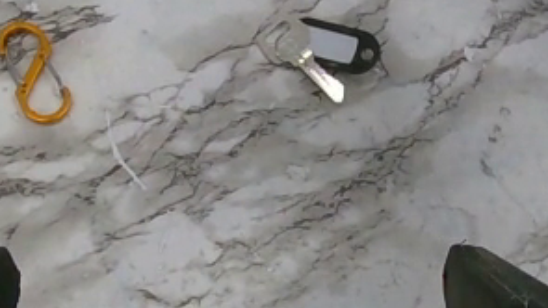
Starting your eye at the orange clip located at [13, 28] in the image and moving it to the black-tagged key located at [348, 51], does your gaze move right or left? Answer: right
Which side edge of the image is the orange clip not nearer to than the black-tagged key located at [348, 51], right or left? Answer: right
